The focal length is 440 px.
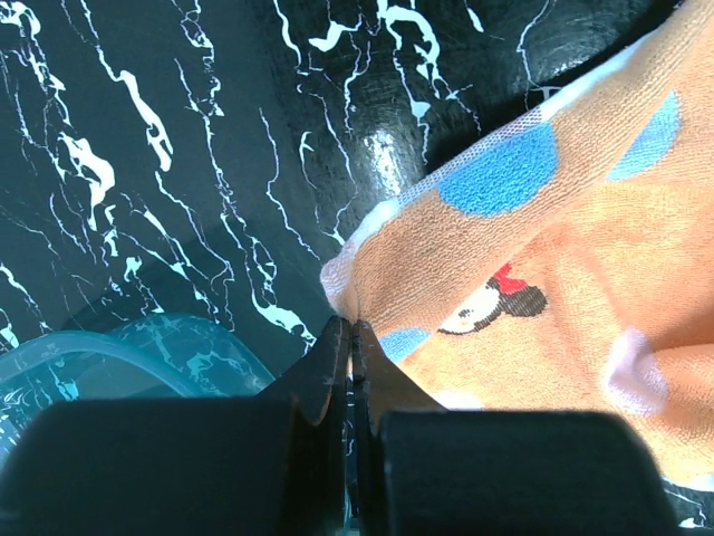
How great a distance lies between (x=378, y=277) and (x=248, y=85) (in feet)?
0.41

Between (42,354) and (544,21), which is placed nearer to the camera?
(544,21)

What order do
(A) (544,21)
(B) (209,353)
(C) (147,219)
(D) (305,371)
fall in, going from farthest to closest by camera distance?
(B) (209,353) > (C) (147,219) > (A) (544,21) > (D) (305,371)

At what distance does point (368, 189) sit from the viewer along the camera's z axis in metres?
0.21

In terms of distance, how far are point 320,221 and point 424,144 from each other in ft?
0.22

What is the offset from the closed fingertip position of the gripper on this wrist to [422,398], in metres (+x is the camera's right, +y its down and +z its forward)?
(0.014, 0.004, -0.068)

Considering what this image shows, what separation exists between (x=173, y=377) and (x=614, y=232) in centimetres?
20.4

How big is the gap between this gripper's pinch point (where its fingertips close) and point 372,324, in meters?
0.007

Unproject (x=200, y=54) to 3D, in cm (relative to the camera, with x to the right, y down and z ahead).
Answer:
(-7.6, -10.4, 20.7)

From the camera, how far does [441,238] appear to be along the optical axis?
14.4cm

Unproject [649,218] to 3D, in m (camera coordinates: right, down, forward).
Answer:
(0.118, -0.022, 0.175)

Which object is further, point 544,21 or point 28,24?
point 28,24

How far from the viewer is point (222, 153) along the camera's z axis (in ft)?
0.74

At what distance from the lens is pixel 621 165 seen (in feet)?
0.52

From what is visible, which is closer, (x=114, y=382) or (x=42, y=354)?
(x=42, y=354)

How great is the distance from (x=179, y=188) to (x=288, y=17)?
0.11 metres

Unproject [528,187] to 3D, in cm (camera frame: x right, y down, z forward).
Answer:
(5.6, -2.8, 14.3)

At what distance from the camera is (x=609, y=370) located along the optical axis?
0.660 feet

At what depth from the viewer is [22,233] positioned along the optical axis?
28.9 centimetres

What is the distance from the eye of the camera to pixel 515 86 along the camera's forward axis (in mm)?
178

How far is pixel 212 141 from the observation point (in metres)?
0.22

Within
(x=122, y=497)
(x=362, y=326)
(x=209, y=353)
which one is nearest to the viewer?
(x=122, y=497)

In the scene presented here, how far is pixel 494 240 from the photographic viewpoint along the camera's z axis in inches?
5.79

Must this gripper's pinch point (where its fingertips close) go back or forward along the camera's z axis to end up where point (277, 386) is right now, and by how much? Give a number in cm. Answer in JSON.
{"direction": "back", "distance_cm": 6.2}

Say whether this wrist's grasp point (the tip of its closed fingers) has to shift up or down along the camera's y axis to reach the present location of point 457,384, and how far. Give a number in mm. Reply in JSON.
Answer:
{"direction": "down", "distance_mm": 43}

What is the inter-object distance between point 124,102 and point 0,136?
9.7 centimetres

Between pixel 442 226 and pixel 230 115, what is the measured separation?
0.13 meters
